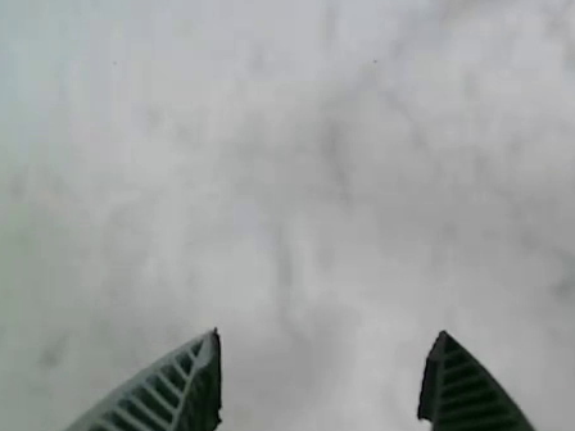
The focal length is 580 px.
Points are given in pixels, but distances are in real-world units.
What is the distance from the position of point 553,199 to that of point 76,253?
0.14 m

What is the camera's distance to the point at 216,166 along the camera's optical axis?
0.601 ft

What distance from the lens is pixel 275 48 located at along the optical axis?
19.0 cm

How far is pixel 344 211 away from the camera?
170mm

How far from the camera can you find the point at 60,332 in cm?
17.8

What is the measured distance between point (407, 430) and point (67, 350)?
4.09 inches

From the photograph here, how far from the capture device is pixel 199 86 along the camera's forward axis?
192 mm

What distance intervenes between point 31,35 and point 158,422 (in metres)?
0.17

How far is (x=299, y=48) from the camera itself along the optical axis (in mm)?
189

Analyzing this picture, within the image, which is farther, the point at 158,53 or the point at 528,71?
the point at 158,53

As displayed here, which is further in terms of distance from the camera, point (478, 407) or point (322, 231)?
point (322, 231)

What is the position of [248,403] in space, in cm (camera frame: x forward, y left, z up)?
(16.0, 1.1, -5.3)

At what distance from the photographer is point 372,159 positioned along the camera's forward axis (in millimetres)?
173

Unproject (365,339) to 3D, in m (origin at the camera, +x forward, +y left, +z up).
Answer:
(0.159, -0.021, -0.034)

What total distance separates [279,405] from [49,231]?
0.313 feet

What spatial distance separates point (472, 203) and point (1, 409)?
0.15m

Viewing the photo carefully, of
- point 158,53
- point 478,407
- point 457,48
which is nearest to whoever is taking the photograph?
point 478,407

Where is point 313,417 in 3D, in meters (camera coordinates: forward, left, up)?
(0.156, -0.007, -0.055)

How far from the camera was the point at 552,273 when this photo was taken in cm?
15.4

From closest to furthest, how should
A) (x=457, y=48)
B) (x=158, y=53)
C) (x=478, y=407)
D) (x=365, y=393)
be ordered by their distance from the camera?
(x=478, y=407), (x=365, y=393), (x=457, y=48), (x=158, y=53)

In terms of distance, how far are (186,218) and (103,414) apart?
92mm

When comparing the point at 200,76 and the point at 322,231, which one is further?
the point at 200,76

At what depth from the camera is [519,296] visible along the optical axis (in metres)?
0.15
